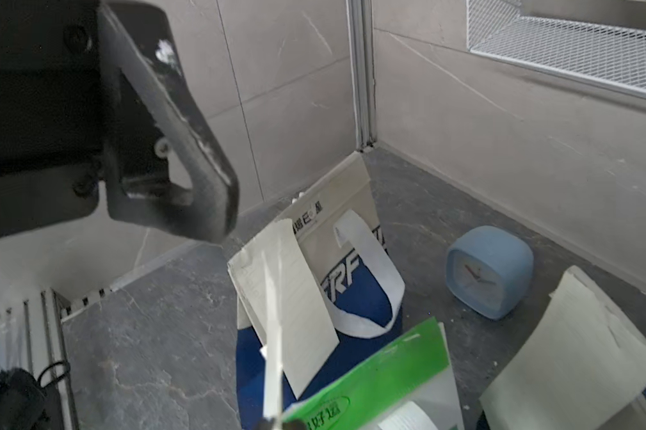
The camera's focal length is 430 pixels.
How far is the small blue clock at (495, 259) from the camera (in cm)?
56.2
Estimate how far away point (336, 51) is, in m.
0.892
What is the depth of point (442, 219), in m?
0.737
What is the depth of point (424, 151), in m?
0.885
